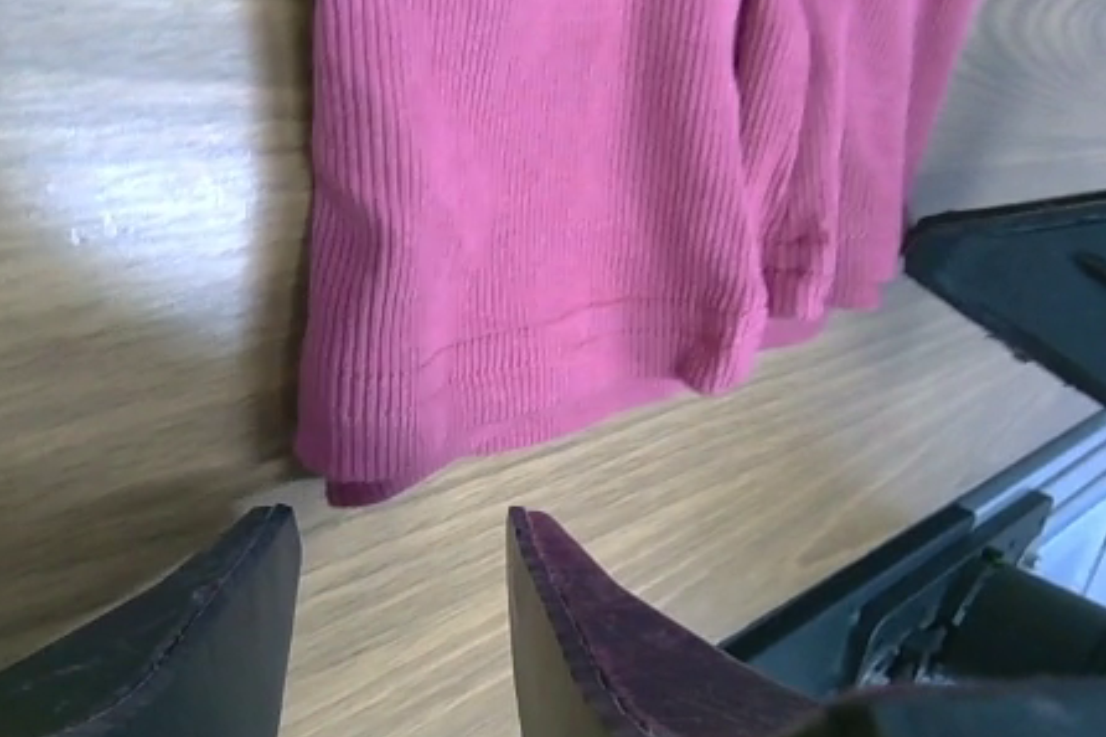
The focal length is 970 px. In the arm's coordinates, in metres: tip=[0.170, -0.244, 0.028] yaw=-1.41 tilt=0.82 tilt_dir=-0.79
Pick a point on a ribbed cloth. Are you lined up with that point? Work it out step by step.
Ribbed cloth: at (638, 53)
Where the gripper would land if lowered vertically: (369, 507)
Offset right in the picture: about 0.061 m
Offset up in the picture: about 0.064 m
Picture right, in the arm's axes = (cos(yaw), sin(yaw)) = (cos(-1.41), sin(-1.41)) = (0.160, -0.987)
Picture up, in the arm's axes = (-sin(yaw), cos(yaw)) = (0.987, 0.160)
Move = offset right * picture right + offset up * picture up = 0.061 * (0.160, -0.987) + 0.064 * (0.987, 0.160) = (0.073, -0.050) m
Goal = tip + move = (0.170, -0.244) + (0.073, -0.050) = (0.243, -0.294) m
Length of the move = sqrt(0.073^2 + (-0.050)^2) = 0.088 m
Lined up (within 0.02 m)? 0.088 >= 0.02, so no
